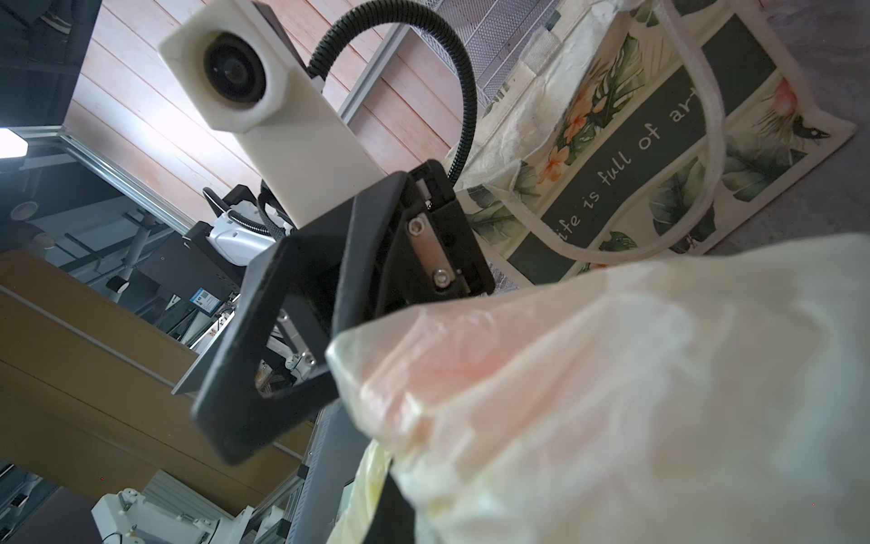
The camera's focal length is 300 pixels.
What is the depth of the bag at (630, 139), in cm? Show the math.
Real span ≈ 29.1 cm
Edges: (543, 28), (712, 245)
Apparent span = √((712 − 543)² + (245 − 28)²) = 275 px
Depth = focal length × real span ÷ apparent span = 300 × 29.1 ÷ 275 = 31.7 cm
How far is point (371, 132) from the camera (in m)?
0.695
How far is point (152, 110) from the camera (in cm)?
70.3
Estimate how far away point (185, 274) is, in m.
0.911
